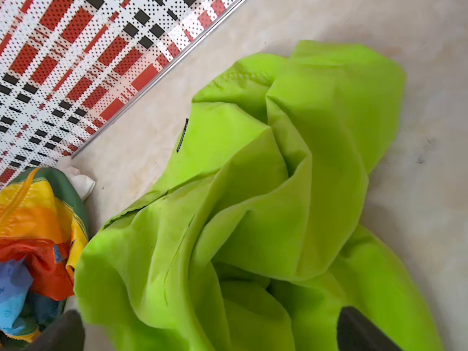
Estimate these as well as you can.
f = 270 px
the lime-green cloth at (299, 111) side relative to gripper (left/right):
right
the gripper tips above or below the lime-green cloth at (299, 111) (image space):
below
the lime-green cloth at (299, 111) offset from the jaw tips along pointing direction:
14.9 cm
